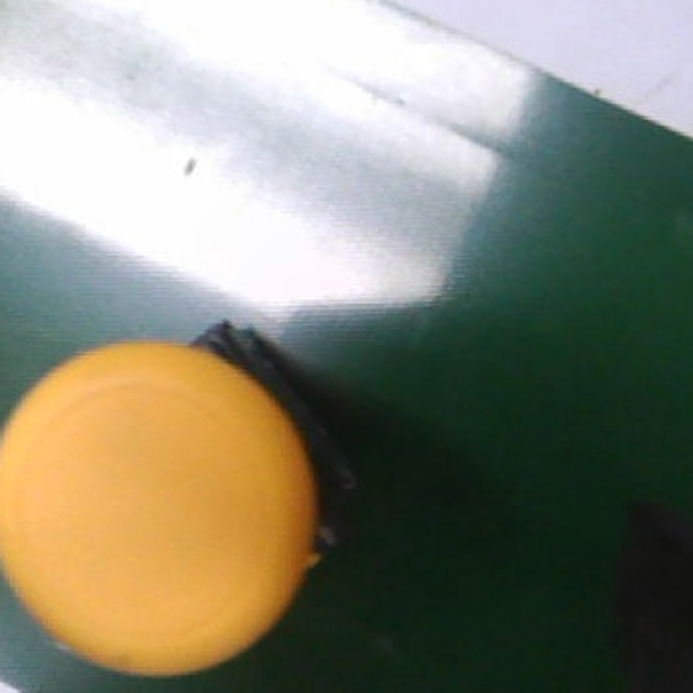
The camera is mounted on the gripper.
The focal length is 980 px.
Q1. What's the distance to the yellow button near (152, 484) from the camera position?
A. 0.189 meters
B. 0.112 meters
A1. B

Q2. Before approaching the yellow button near (152, 484), how far must I move horizontally and vertically to be lined up?
A2. left 0.019 meters / up 0.014 meters

